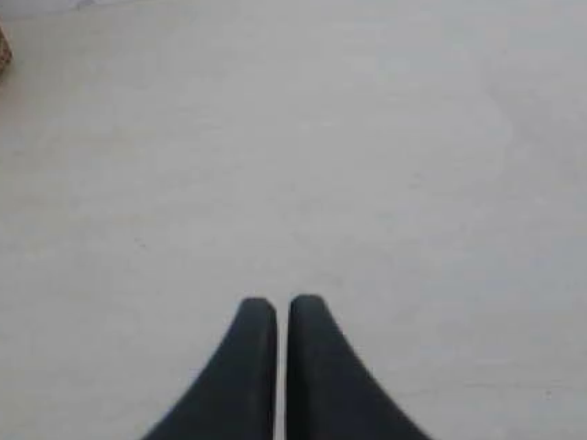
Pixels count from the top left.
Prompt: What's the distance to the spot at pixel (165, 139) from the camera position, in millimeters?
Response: around 455 millimeters

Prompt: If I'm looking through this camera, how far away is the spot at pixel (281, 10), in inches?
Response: around 22.8 inches

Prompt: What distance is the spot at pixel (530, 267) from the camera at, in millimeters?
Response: around 321 millimeters

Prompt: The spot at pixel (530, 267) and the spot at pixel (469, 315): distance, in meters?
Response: around 0.040 meters

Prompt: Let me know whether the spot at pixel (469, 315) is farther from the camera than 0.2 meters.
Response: yes

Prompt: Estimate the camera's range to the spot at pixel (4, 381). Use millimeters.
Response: around 322 millimeters

